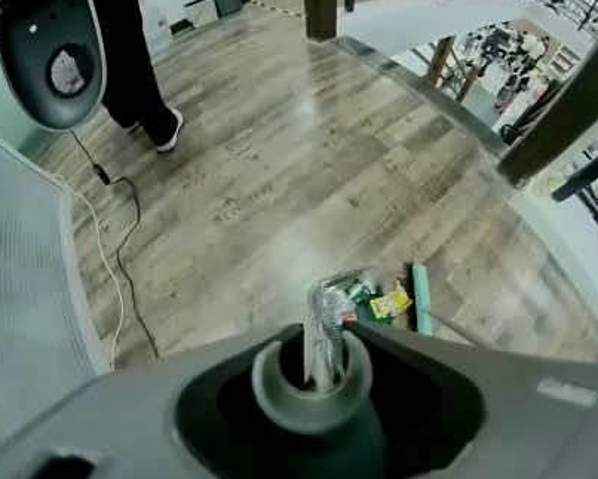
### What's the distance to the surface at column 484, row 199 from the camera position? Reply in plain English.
Looking through the camera, the surface at column 484, row 199 is about 74.8 cm away.

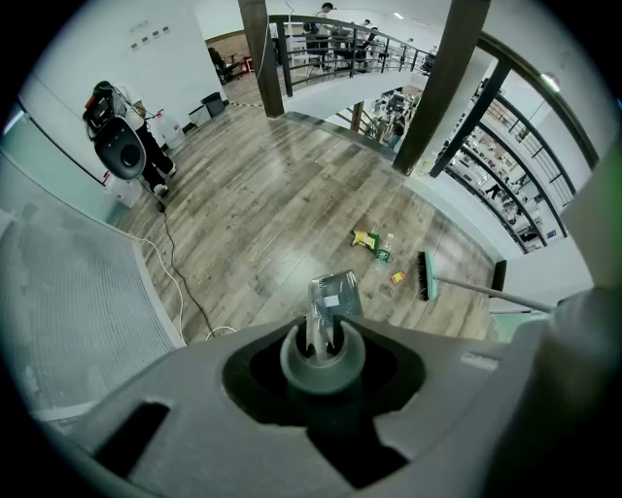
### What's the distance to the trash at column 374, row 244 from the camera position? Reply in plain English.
Looking through the camera, the trash at column 374, row 244 is about 77.6 cm away.

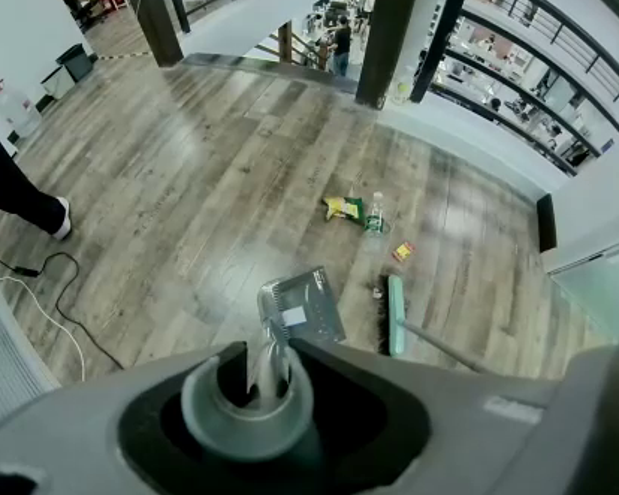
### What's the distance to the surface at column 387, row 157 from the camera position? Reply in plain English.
Looking through the camera, the surface at column 387, row 157 is about 98.2 cm away.

